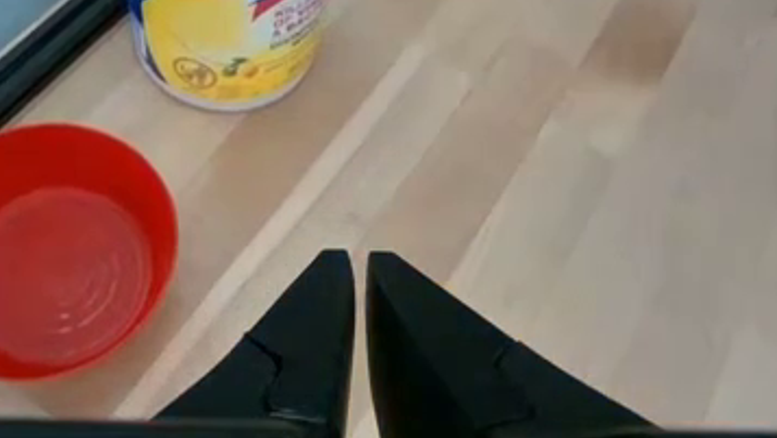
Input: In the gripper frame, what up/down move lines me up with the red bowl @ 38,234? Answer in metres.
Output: down 0.101
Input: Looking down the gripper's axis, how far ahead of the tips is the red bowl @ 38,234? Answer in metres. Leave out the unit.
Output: 0.223
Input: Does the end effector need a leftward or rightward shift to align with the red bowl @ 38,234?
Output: left
